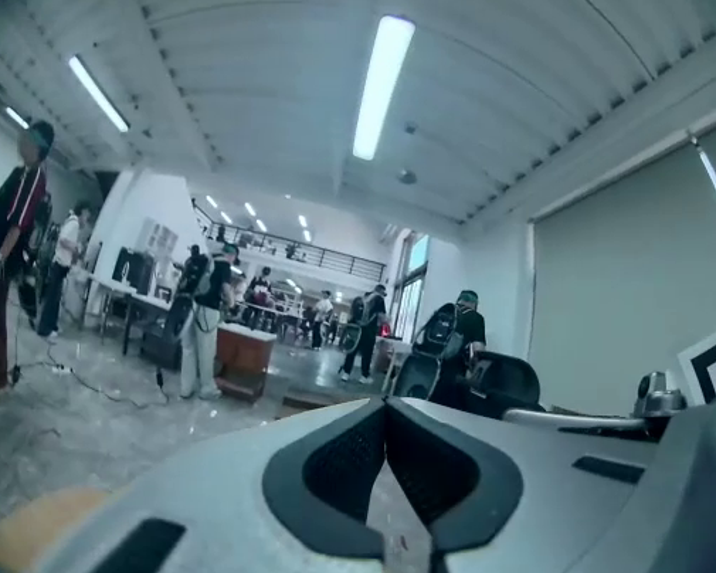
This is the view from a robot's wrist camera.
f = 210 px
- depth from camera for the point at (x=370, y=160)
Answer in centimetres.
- 219 centimetres
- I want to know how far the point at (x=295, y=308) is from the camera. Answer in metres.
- 4.27 metres
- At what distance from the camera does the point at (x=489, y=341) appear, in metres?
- 1.93 metres
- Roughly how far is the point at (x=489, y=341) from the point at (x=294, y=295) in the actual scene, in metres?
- 3.68 metres
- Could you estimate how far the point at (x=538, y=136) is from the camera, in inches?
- 49 inches
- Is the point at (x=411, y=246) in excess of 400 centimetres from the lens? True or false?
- true
